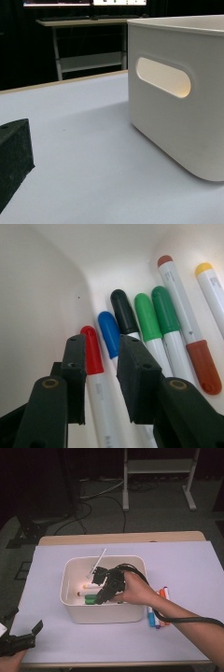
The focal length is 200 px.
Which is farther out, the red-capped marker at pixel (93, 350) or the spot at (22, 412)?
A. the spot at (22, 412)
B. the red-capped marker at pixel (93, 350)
B. the red-capped marker at pixel (93, 350)

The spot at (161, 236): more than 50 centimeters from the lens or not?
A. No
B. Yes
A. No

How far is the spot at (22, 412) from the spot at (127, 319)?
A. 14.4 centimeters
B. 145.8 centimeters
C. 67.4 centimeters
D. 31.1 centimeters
A. 14.4 centimeters

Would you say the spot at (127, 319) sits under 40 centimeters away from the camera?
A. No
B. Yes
B. Yes

